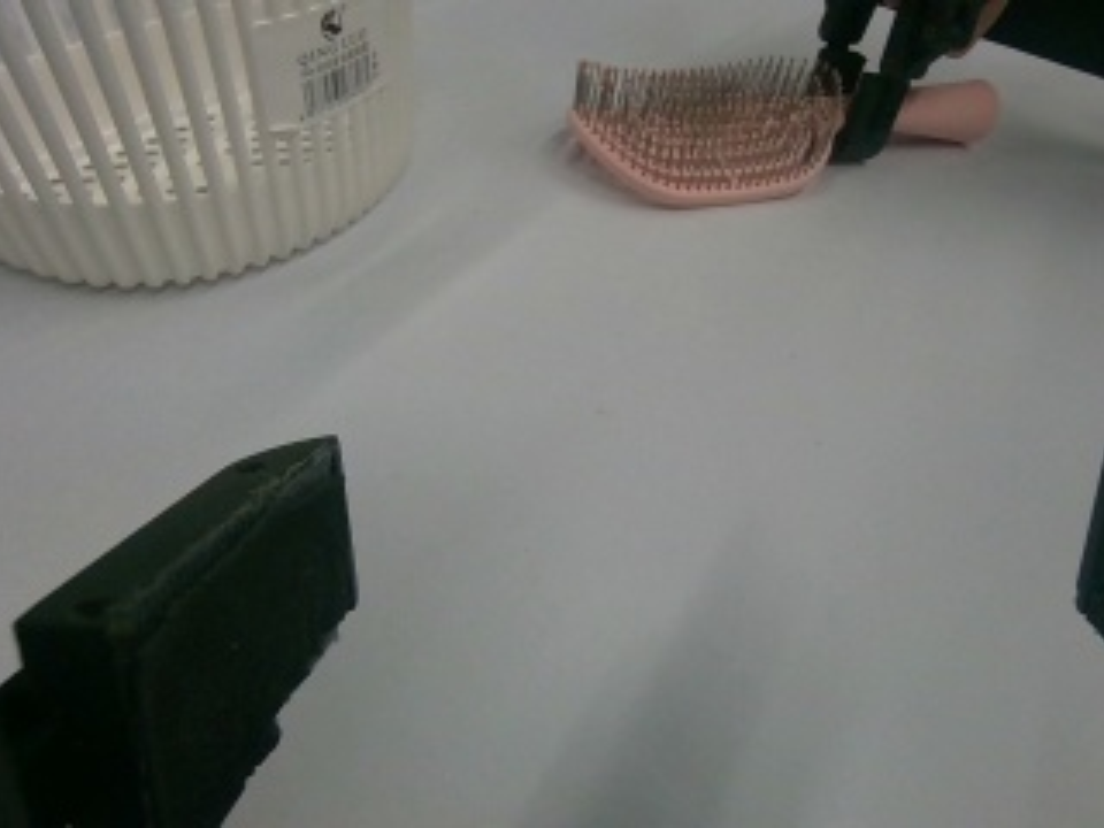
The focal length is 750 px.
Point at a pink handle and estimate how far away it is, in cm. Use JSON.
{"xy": [950, 112], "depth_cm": 36.3}
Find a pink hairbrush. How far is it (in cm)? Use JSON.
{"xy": [712, 136], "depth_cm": 32.4}
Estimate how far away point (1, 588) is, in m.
0.160
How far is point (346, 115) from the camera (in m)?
0.225
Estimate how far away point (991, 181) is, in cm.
36.8
